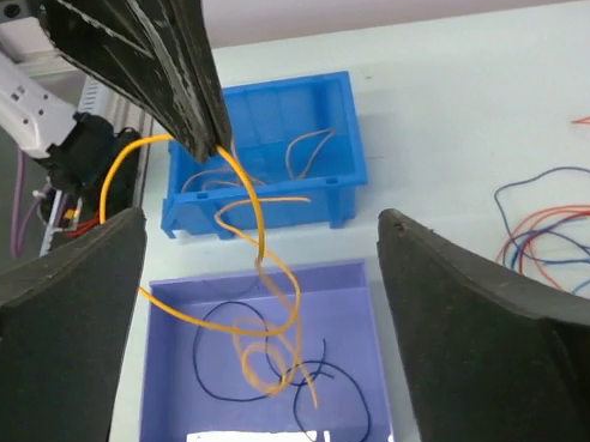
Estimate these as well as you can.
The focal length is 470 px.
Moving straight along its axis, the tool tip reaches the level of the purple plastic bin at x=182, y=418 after 1.8 centimetres.
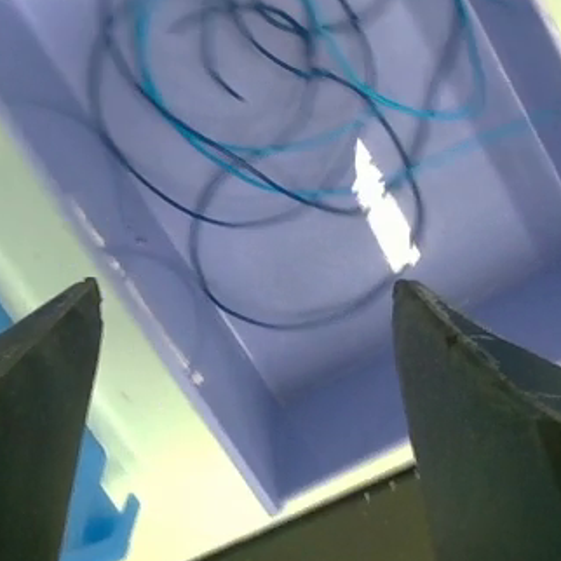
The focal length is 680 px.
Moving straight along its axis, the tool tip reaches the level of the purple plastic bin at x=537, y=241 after 9.8 centimetres.
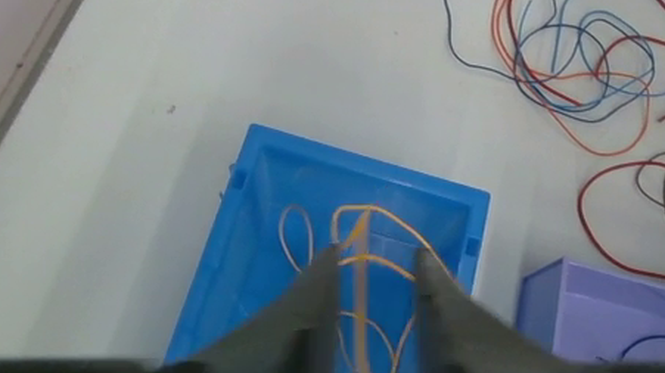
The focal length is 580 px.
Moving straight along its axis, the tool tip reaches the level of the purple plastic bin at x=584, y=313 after 13.2 centimetres.
